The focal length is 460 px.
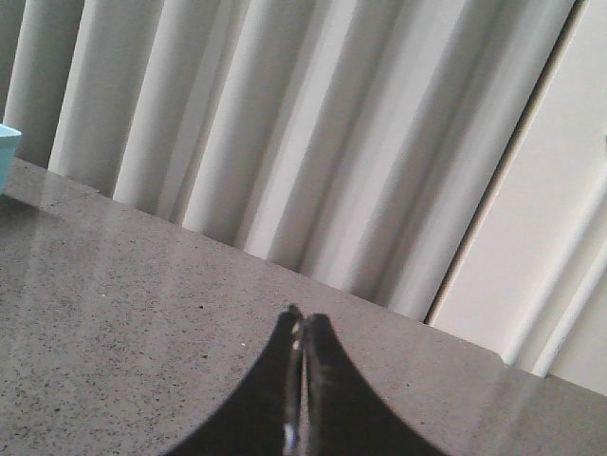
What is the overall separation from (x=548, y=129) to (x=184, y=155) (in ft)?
1.741

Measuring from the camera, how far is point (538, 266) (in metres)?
0.660

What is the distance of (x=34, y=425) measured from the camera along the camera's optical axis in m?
0.313

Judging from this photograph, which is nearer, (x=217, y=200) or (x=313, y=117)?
(x=313, y=117)

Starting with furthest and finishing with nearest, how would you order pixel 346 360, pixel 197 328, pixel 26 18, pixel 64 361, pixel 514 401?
1. pixel 26 18
2. pixel 514 401
3. pixel 197 328
4. pixel 64 361
5. pixel 346 360

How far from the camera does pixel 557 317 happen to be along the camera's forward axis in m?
0.669

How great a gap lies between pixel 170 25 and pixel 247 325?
438 millimetres

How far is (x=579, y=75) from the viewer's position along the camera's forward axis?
0.602m

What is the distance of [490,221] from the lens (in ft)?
2.185

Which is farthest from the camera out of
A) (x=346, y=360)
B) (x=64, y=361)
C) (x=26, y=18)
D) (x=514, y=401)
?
(x=26, y=18)

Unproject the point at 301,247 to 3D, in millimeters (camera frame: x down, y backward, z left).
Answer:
(48, -750, 10)

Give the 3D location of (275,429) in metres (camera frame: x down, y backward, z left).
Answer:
(0.030, -0.066, 0.004)

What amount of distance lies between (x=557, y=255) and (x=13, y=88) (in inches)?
33.62

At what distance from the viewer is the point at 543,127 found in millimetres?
624

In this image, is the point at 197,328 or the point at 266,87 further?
the point at 266,87

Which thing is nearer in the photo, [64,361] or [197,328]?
[64,361]

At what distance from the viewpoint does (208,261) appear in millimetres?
646

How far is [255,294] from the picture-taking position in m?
0.604

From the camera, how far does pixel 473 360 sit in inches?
25.57

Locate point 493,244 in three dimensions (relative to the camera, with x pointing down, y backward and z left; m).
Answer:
(0.038, -0.671, -0.268)

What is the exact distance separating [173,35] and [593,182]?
61.2 cm

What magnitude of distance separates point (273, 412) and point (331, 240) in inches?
26.20

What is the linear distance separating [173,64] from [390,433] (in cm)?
70.1
